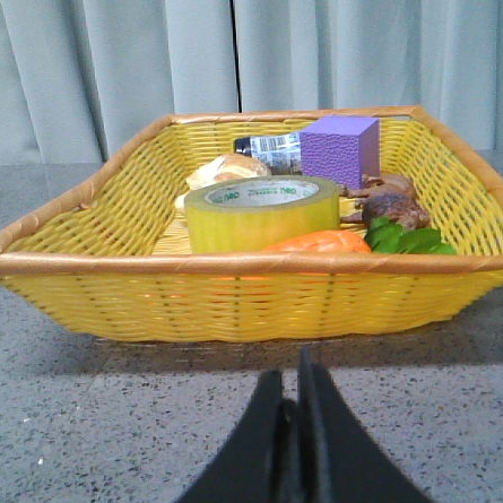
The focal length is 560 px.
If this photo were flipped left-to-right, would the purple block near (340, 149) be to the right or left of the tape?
left

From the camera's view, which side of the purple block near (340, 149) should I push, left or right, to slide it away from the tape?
left

